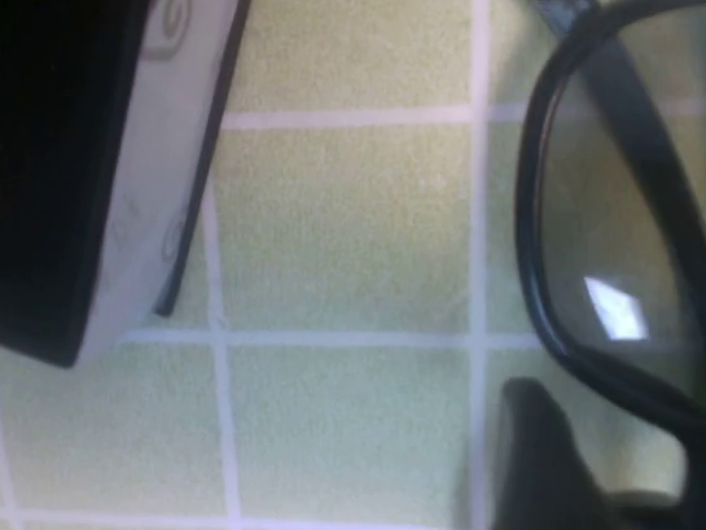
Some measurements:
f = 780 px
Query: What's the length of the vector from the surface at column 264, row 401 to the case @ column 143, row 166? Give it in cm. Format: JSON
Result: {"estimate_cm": 5.1}
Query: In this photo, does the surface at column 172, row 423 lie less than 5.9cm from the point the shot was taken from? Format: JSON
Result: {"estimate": false}
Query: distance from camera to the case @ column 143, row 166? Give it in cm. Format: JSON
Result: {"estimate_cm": 11.1}
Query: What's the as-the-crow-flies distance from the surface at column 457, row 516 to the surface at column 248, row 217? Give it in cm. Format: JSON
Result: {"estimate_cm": 6.6}
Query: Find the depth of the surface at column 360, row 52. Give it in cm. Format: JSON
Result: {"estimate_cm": 12.6}
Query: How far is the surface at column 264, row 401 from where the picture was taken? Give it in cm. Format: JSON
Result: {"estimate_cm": 14.2}
